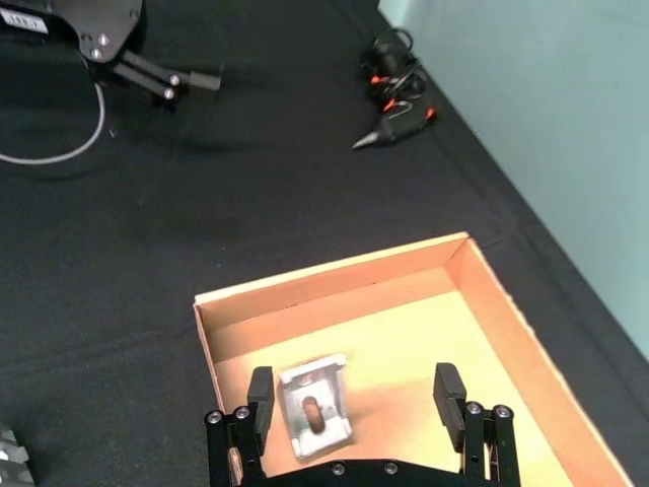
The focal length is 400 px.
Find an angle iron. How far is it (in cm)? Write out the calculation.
Location: (314, 412)
Opposite edges: (284, 415), (344, 401)
Span in the image = sqrt((344 - 284)**2 + (415 - 401)**2) = 62 px
Real span ~ 3.5 cm
Depth = focal length * real span / span in the image = 400 * 3.5 / 62 = 22.6 cm
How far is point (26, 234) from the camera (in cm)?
26.2
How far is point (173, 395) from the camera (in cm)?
22.9
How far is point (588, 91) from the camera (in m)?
0.58
